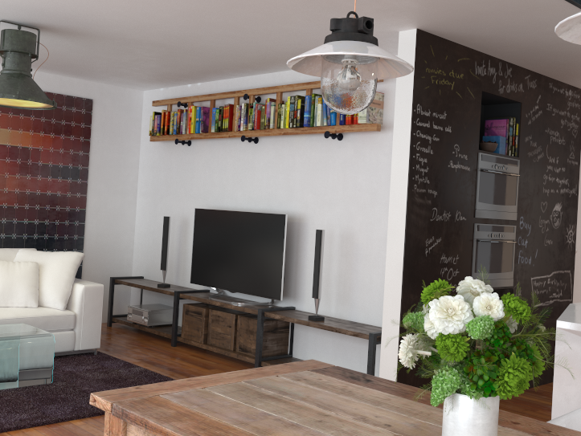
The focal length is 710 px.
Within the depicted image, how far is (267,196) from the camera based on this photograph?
6236mm

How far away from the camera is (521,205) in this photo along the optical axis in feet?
18.1

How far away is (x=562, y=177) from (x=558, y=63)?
1148 millimetres

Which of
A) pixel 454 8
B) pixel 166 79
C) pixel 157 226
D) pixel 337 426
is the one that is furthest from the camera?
pixel 157 226

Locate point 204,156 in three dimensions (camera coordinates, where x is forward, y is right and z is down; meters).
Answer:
(6.90, -0.83, -0.60)

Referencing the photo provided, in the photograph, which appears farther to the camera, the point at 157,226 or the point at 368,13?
the point at 157,226

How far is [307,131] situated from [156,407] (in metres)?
3.90

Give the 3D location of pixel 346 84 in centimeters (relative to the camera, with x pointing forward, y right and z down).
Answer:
(201, 16, -38)

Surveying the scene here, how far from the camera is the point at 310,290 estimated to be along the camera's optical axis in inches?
229

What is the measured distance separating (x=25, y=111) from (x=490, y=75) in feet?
14.2

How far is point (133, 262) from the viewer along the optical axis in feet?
25.3

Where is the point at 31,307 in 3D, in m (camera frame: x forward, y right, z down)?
(5.66, -2.05, 0.71)

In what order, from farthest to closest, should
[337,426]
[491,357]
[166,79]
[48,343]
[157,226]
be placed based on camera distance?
[157,226]
[166,79]
[48,343]
[337,426]
[491,357]

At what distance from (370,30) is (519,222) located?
3848mm

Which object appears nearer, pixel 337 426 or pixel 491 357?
pixel 491 357

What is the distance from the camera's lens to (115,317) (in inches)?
290

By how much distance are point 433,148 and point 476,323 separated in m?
3.15

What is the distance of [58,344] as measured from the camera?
564cm

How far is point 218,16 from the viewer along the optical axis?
4468 millimetres

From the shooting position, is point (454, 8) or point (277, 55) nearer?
point (454, 8)

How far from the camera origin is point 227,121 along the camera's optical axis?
637 centimetres

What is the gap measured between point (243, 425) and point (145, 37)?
3860 mm

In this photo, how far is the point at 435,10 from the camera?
4.07 metres
